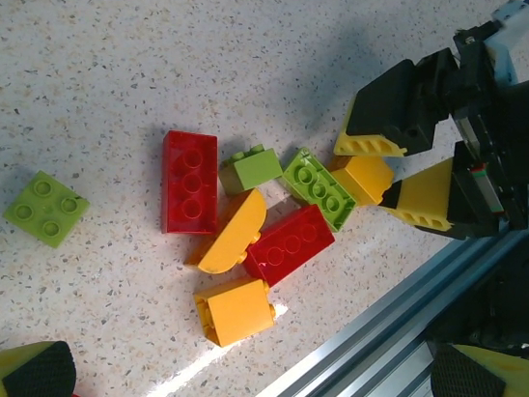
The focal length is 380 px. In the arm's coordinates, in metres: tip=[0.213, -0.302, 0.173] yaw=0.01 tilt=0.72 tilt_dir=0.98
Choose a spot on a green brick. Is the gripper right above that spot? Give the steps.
Green brick: at (252, 167)
Where the gripper would land: (141, 302)
Offset right in the image ≈ 0.062 m
Offset up in the image ≈ 0.086 m
Image right, in the arm's axes = (cos(yaw), sin(yaw)) = (cos(0.01), sin(0.01)) = (1.000, 0.010)
Image up, in the arm's axes = (-sin(yaw), cos(yaw)) = (-0.010, 1.000)
Move = offset right × image right + offset up × image up = 0.062 × (1.000, 0.010) + 0.086 × (-0.010, 1.000) = (0.061, 0.087) m
New position = tip + move = (0.213, -0.302) + (0.061, 0.087) = (0.274, -0.215) m
Distance to move = √(0.061² + 0.087²) = 0.106 m
Lined up (within 0.02 m)? 0.106 ≥ 0.02, so no
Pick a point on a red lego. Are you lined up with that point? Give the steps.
Red lego: at (190, 153)
Where the gripper would land: (141, 302)
Offset right in the image ≈ 0.023 m
Offset up in the image ≈ 0.094 m
Image right, in the arm's axes = (cos(yaw), sin(yaw)) = (cos(0.01), sin(0.01)) = (1.000, 0.010)
Image up, in the arm's axes = (-sin(yaw), cos(yaw)) = (-0.010, 1.000)
Move = offset right × image right + offset up × image up = 0.023 × (1.000, 0.010) + 0.094 × (-0.010, 1.000) = (0.022, 0.094) m
New position = tip + move = (0.213, -0.302) + (0.022, 0.094) = (0.235, -0.208) m
Distance to move = √(0.022² + 0.094²) = 0.097 m
Lined up (within 0.02 m)? 0.097 ≥ 0.02, so no
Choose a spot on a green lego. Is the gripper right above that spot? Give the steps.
Green lego: at (46, 210)
Where the gripper would land: (141, 302)
Offset right in the image ≈ -0.055 m
Offset up in the image ≈ 0.054 m
Image right, in the arm's axes = (cos(yaw), sin(yaw)) = (cos(0.01), sin(0.01)) = (1.000, 0.010)
Image up, in the arm's axes = (-sin(yaw), cos(yaw)) = (-0.010, 1.000)
Move = offset right × image right + offset up × image up = -0.055 × (1.000, 0.010) + 0.054 × (-0.010, 1.000) = (-0.056, 0.053) m
New position = tip + move = (0.213, -0.302) + (-0.056, 0.053) = (0.157, -0.249) m
Distance to move = √((-0.056)² + 0.053²) = 0.077 m
Lined up (within 0.02 m)? 0.077 ≥ 0.02, so no
